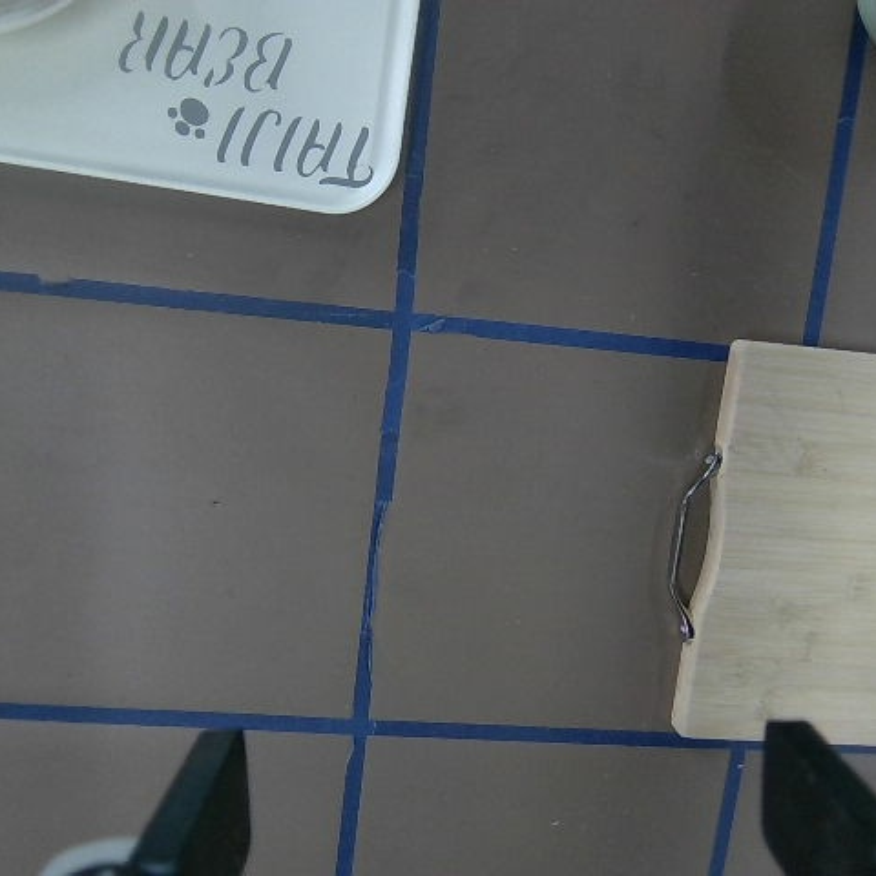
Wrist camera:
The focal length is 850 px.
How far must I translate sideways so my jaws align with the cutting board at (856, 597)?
right 235 mm
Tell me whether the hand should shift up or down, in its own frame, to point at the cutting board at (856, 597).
down
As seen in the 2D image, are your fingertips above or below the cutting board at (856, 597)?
below
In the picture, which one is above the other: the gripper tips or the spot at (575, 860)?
the gripper tips
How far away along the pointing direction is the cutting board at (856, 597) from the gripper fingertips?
335 mm
